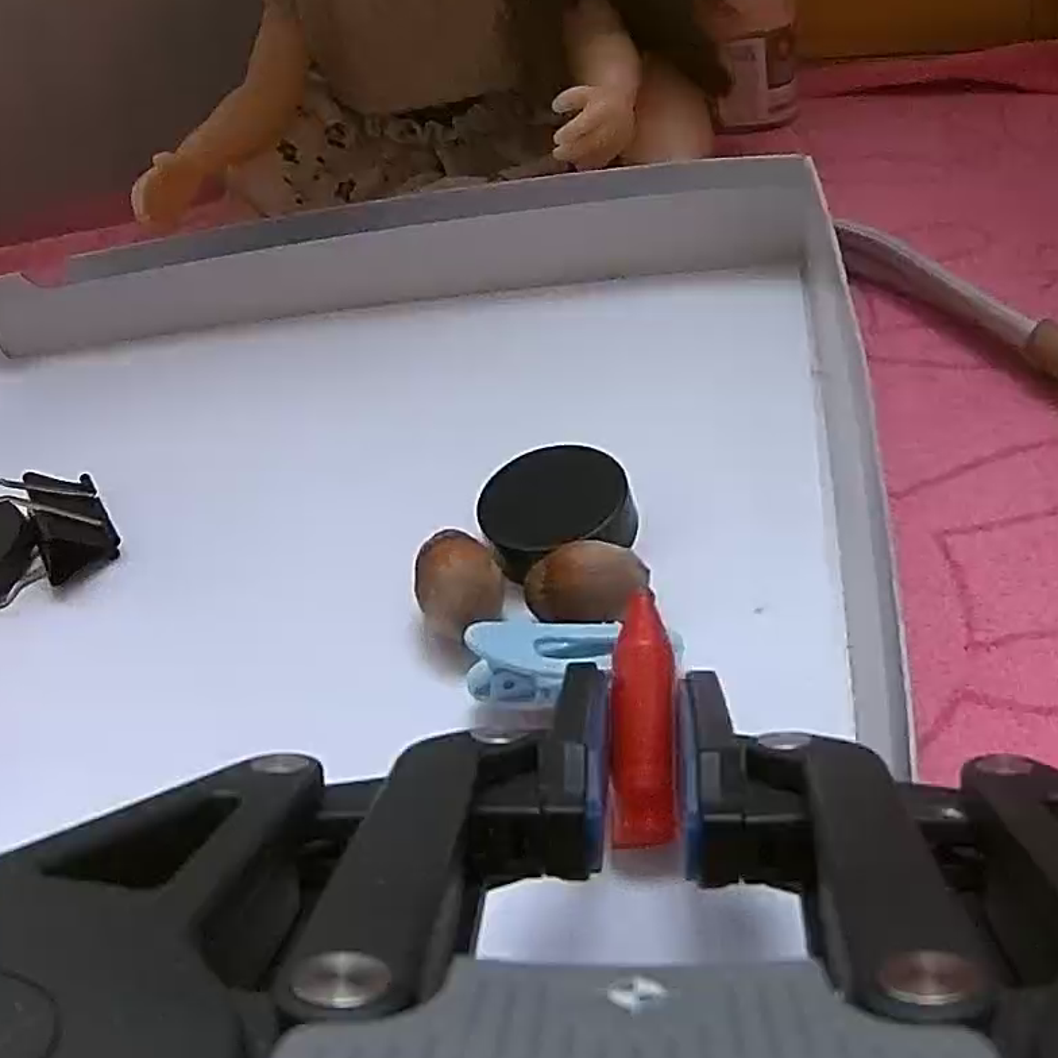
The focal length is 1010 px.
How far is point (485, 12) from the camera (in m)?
0.31
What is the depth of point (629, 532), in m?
0.21
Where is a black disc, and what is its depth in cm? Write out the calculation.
Pixel: (549, 498)
Endpoints: (483, 532), (627, 482)
Size in the image = sqrt((627 - 483)**2 + (532 - 482)**2) = 152 px
Actual size ~ 3.2 cm
Depth = focal length * actual size / size in the image = 1010 * 3.2 / 152 = 21.3 cm
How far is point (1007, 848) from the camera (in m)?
0.07
